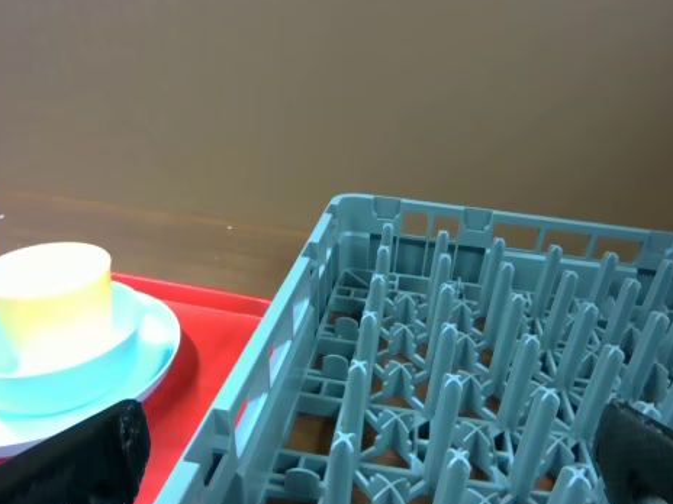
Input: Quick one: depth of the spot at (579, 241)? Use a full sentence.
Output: Relative to the camera, the spot at (579, 241) sits at a depth of 47.6 centimetres.
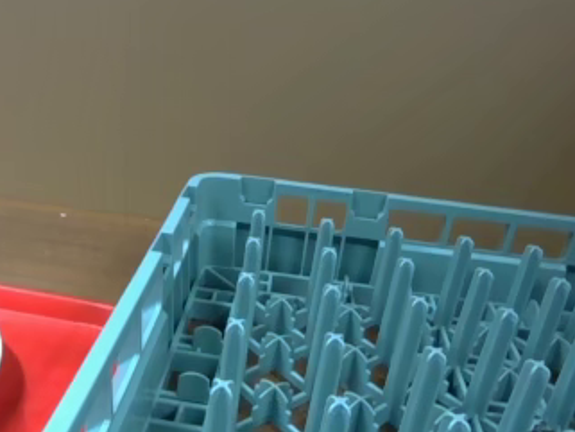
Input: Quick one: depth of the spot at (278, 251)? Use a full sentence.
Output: Relative to the camera, the spot at (278, 251) sits at a depth of 49.3 centimetres.
